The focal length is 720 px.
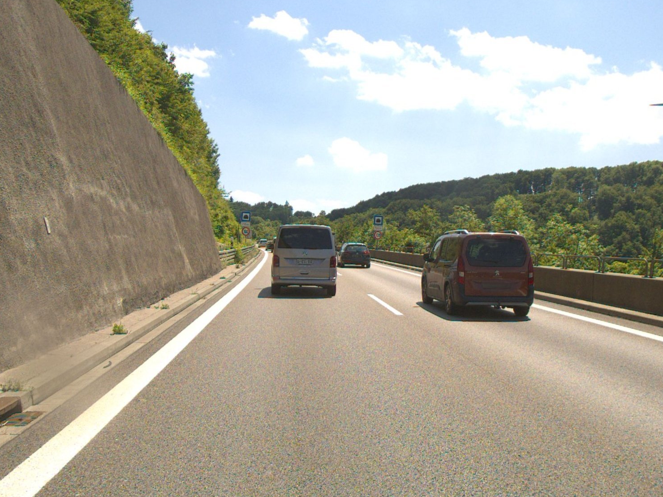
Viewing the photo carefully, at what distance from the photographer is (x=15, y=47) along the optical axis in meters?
10.2

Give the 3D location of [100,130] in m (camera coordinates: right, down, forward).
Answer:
(-4.65, -2.26, 14.37)

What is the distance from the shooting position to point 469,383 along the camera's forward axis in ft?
26.2

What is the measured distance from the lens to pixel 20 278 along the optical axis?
840 centimetres

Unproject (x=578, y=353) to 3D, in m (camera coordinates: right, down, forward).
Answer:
(3.56, 1.45, 10.56)

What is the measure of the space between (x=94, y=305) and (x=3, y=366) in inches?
152

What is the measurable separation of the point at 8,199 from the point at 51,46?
4.59 meters

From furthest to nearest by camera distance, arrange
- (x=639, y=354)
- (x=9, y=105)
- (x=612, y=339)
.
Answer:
(x=612, y=339), (x=639, y=354), (x=9, y=105)

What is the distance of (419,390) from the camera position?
25.2 feet

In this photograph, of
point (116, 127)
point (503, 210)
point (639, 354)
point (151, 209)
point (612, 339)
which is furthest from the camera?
point (503, 210)

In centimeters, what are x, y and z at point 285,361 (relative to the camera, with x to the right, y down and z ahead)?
(-59, 137, 922)

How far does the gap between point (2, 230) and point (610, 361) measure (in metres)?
7.95

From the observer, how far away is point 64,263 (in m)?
10.1

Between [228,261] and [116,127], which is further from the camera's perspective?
[228,261]

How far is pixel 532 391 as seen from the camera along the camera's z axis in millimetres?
7723

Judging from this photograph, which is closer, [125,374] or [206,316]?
[125,374]

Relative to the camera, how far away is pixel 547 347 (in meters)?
11.1

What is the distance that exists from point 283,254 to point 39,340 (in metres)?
11.3

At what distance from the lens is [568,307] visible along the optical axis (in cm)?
1805

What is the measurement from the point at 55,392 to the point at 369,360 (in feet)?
12.8

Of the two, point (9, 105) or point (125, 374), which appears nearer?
point (125, 374)

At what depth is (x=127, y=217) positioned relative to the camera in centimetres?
1474

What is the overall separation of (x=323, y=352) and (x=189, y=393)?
10.2ft
